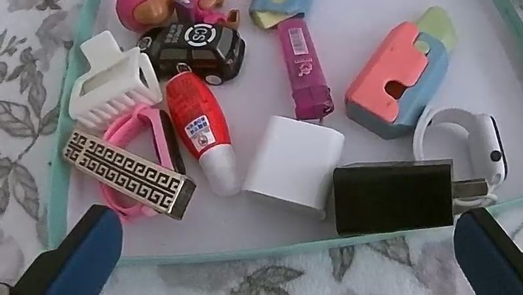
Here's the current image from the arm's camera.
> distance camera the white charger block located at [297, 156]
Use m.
Around 0.192 m
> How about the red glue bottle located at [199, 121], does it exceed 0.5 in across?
Yes
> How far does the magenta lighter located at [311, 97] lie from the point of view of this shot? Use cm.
Around 21.0 cm
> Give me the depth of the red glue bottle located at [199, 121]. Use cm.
Around 21.3 cm
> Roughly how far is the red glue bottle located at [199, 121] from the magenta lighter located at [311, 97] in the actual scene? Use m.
Around 0.061 m
